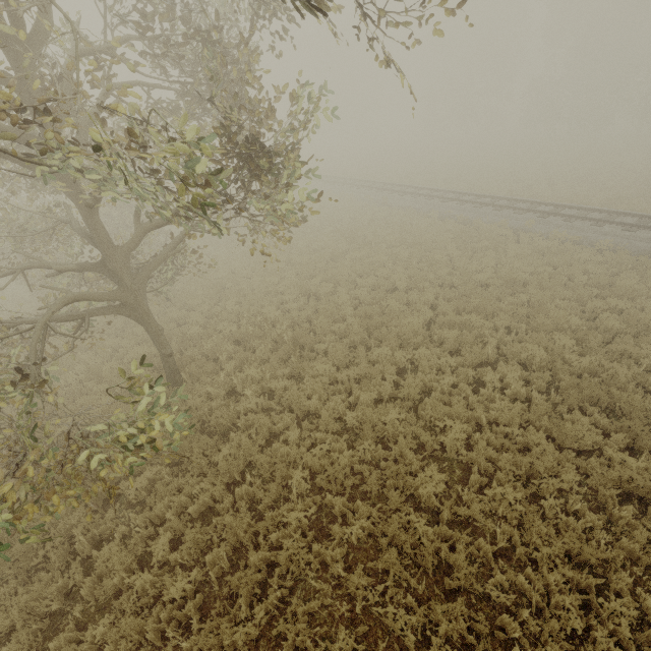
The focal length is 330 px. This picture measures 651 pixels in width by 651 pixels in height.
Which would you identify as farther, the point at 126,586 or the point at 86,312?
the point at 86,312

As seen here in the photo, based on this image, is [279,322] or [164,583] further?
[279,322]

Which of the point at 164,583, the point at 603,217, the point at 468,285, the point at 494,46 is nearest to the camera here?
the point at 164,583

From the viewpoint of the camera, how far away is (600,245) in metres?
14.1

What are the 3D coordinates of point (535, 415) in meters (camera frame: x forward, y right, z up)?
(7.27, 4.69, -2.01)

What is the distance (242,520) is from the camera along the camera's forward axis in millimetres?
6180

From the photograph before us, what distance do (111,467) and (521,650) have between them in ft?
21.0

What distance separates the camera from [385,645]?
4430mm

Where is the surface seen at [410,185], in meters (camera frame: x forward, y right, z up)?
(25.23, 6.58, 10.84)

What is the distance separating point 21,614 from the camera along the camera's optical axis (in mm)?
5164

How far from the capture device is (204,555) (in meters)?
6.01

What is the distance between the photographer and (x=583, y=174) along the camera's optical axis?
24906mm

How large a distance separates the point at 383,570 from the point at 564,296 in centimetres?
1054

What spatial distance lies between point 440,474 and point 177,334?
9.87m

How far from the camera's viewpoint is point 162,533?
5.97 m

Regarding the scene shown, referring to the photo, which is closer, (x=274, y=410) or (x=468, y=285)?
(x=274, y=410)

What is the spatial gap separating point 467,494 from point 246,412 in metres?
5.56

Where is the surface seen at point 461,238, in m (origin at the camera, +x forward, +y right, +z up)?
(16.83, 7.02, 4.50)

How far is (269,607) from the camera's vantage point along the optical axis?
5211mm

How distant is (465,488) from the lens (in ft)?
21.4

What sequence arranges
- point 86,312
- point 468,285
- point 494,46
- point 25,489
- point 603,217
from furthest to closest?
point 494,46 > point 603,217 > point 468,285 > point 86,312 > point 25,489
